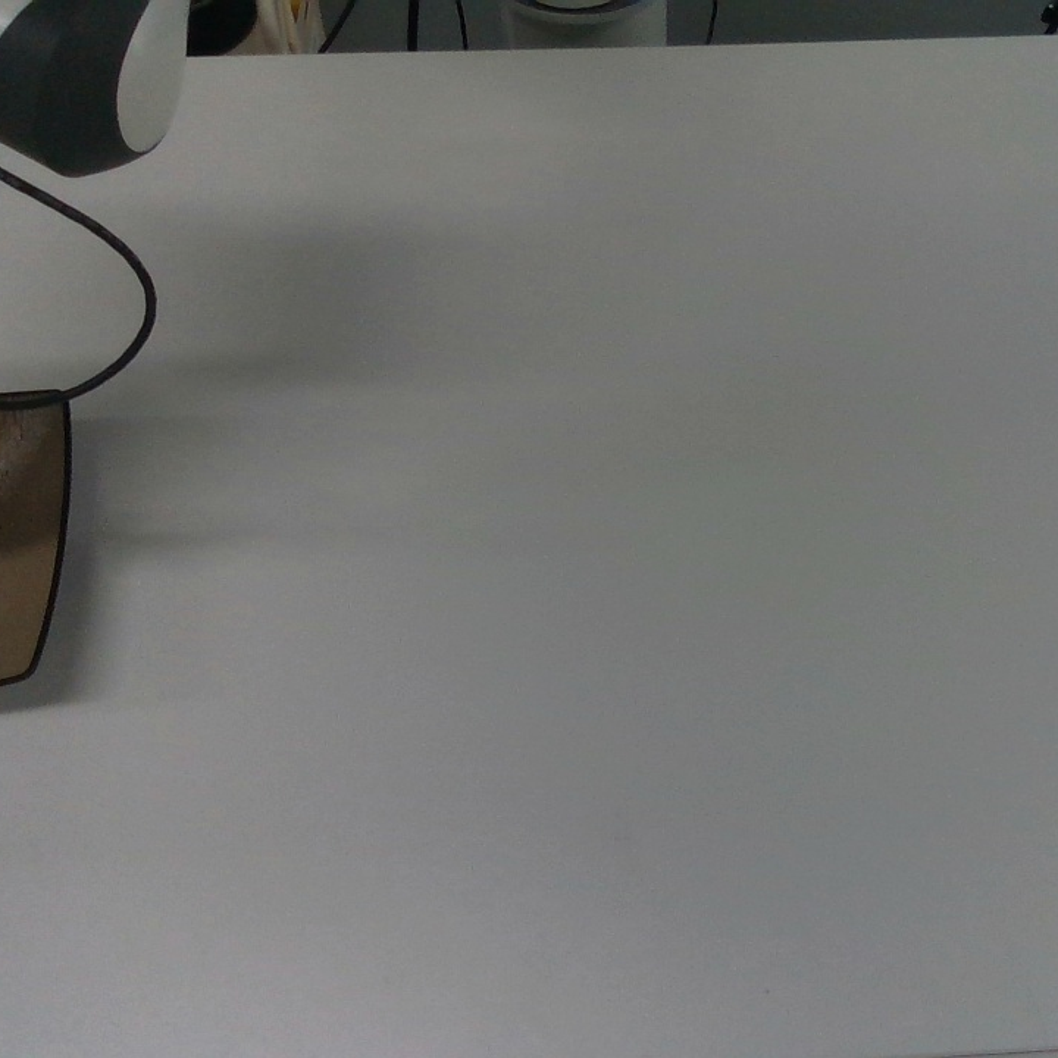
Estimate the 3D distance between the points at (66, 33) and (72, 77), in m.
0.018
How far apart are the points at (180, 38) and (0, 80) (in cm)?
8.3
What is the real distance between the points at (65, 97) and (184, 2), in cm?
8.2
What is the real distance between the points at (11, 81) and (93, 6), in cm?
4.9
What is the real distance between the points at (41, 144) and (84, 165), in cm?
2.3
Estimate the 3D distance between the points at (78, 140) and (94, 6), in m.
0.059
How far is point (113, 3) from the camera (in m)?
0.579
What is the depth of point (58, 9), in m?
0.570
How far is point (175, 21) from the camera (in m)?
0.613
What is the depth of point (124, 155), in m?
0.619
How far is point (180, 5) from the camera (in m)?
0.617
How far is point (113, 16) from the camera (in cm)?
57.9
